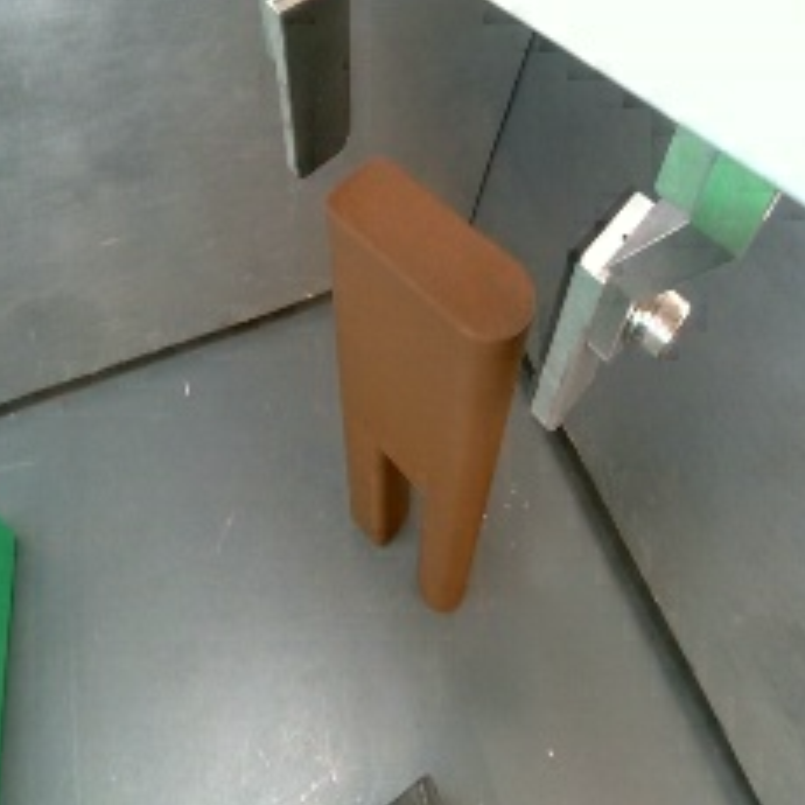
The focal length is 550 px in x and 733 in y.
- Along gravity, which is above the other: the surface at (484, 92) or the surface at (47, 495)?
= surface at (484, 92)
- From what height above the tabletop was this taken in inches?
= 9.9
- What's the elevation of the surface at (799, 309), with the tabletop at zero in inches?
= 3.3
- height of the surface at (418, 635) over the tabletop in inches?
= 0.0
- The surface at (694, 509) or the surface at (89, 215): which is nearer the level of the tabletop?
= surface at (694, 509)
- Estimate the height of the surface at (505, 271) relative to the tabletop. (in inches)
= 5.9
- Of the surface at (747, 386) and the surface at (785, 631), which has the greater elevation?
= surface at (747, 386)
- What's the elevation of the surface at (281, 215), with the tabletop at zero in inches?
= 1.5
